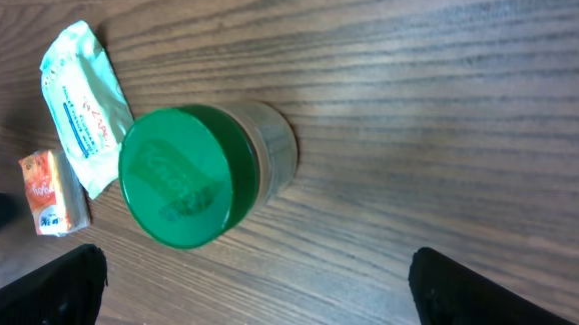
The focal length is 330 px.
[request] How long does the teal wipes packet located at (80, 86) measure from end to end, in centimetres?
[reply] about 12.0cm
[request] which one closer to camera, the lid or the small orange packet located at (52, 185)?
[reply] the lid
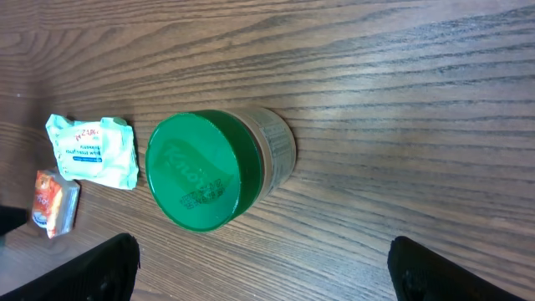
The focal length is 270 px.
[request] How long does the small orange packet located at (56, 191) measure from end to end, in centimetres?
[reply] about 8.4cm
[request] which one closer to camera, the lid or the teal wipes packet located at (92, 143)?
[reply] the lid
